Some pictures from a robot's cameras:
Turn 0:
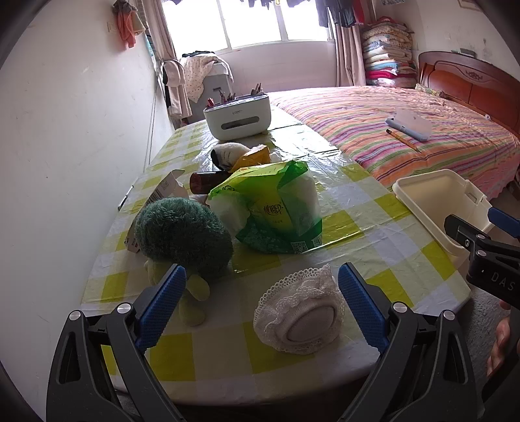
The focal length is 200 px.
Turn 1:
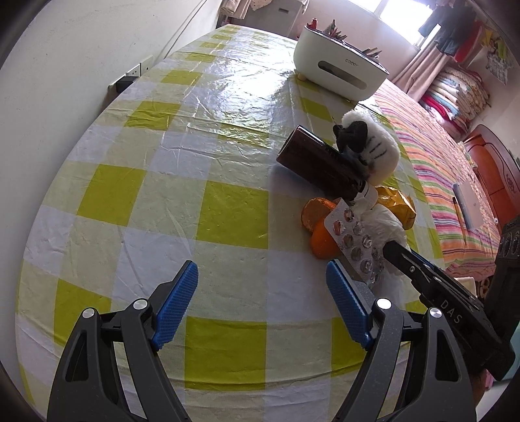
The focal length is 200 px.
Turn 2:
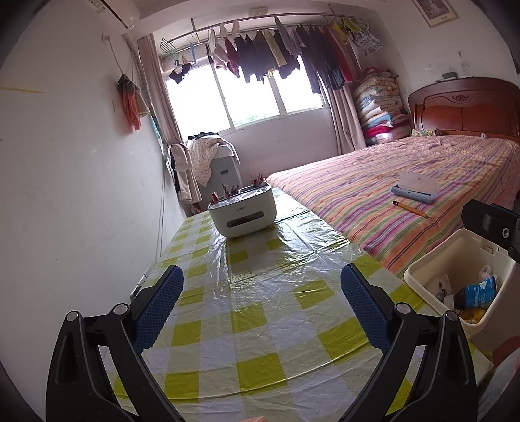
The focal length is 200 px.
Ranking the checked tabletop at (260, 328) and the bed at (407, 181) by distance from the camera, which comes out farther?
The bed

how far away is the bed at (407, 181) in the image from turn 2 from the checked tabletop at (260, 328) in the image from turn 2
Approximately 57.3cm

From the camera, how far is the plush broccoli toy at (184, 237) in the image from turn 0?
Approximately 16.0cm

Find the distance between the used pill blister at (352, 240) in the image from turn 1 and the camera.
Approximately 15.3cm

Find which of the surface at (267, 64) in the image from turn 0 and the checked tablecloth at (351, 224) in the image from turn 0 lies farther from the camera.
The surface at (267, 64) in the image from turn 0

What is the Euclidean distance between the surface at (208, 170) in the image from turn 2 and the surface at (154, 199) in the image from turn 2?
Approximately 99.9cm

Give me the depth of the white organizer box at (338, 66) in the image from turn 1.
Approximately 29.4cm

